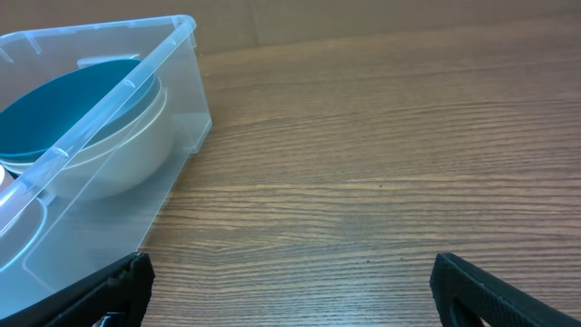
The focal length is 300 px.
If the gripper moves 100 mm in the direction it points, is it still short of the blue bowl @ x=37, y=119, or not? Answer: yes
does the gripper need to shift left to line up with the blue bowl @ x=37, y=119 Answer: yes
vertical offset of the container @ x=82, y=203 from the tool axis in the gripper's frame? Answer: 44 mm down
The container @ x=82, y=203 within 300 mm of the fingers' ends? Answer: yes
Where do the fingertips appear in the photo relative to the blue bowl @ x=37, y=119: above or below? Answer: below
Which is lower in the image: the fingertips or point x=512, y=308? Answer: point x=512, y=308
